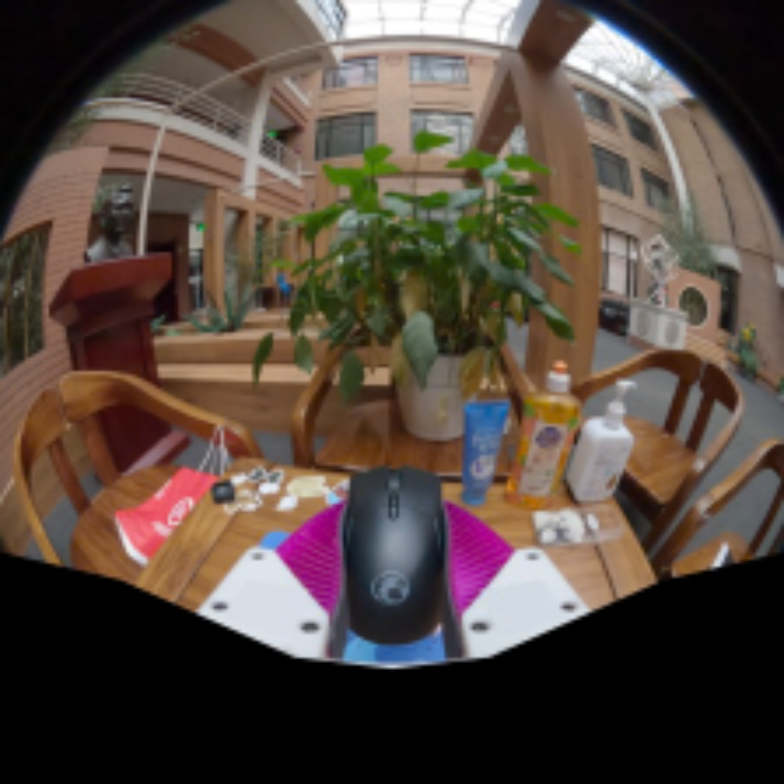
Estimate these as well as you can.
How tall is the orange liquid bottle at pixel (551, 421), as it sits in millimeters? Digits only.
199

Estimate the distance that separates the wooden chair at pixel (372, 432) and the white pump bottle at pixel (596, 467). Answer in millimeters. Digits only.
684

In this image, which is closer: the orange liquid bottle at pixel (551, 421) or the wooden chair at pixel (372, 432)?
orange liquid bottle

